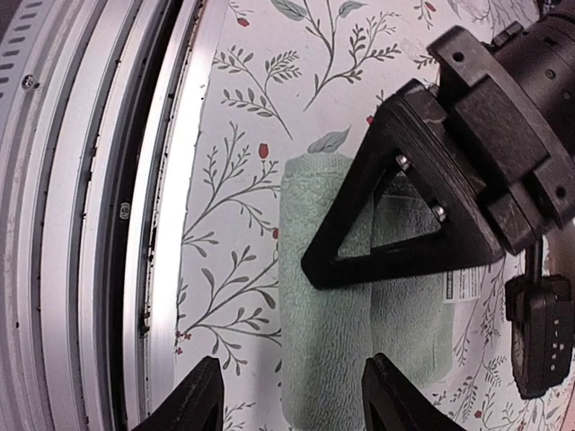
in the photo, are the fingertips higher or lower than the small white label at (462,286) Lower.
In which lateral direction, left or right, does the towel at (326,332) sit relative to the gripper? Right.
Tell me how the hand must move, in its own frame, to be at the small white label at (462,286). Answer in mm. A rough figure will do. Right 116 millimeters; down 35 millimeters; forward 80 millimeters.
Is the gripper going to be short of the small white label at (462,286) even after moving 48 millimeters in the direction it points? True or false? True.
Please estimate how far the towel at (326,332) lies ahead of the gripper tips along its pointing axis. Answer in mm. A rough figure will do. 30 millimeters.
